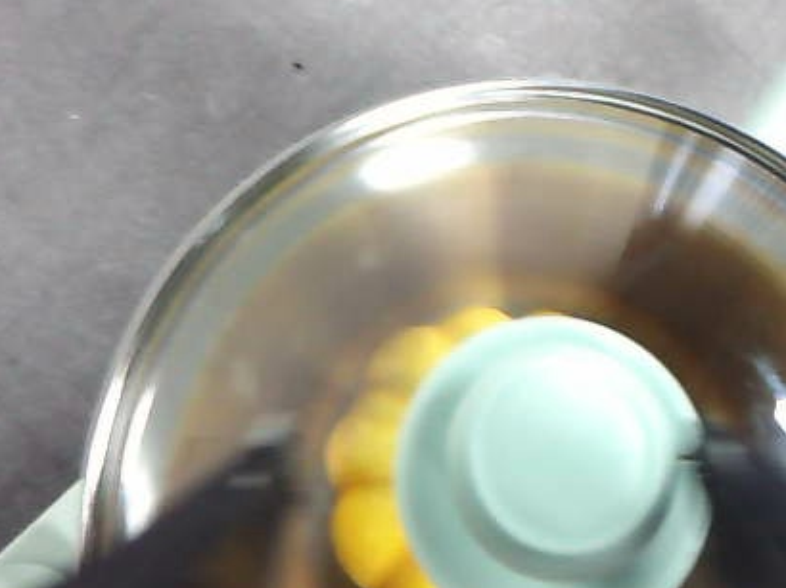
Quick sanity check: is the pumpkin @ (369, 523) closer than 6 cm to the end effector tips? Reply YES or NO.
YES
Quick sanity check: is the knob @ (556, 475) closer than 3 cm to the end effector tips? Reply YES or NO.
YES
